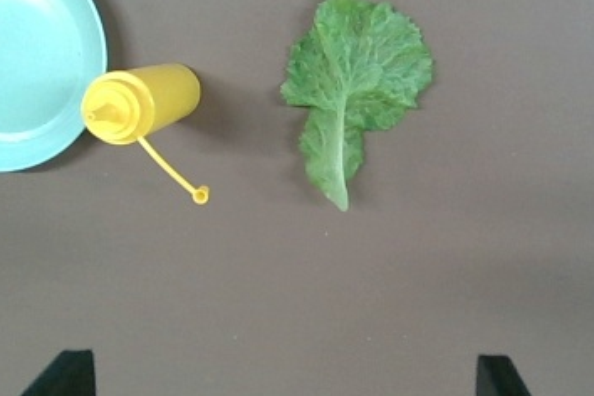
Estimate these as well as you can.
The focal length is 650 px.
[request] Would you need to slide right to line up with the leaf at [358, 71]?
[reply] yes
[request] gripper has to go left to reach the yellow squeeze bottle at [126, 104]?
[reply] yes
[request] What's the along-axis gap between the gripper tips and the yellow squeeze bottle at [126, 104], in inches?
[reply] 9.7 in
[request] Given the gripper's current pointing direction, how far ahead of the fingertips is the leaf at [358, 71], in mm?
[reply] 372 mm
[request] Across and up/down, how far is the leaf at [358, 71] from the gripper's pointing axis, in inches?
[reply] 1.3 in right; 2.7 in up
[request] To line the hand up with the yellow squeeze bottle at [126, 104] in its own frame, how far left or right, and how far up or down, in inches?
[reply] 4.6 in left; 1.9 in up
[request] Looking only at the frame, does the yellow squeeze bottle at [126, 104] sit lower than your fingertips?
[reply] no
